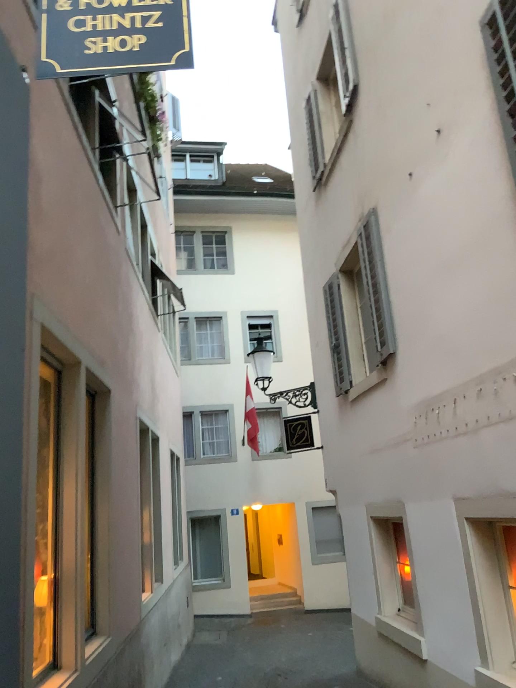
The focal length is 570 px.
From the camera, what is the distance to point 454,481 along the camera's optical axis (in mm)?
4332

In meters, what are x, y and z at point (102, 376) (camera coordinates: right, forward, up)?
(-1.31, 4.87, -0.34)

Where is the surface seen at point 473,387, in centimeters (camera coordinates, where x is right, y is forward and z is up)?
(151, 401, -35)

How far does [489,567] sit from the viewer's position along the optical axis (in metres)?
4.16

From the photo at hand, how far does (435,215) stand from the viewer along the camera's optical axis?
14.7 ft

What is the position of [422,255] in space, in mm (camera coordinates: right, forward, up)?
(1372, 4773, 676)

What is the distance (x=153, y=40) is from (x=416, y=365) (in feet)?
11.0

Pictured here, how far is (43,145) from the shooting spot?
3.59 m

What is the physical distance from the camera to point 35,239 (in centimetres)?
336

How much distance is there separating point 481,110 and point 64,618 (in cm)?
424

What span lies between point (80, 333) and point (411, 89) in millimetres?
3457

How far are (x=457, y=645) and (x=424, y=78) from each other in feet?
14.6

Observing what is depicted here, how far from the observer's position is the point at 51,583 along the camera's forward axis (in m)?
3.82

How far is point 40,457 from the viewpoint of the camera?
395 centimetres

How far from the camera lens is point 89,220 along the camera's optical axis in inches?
194

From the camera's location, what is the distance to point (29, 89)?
136 inches
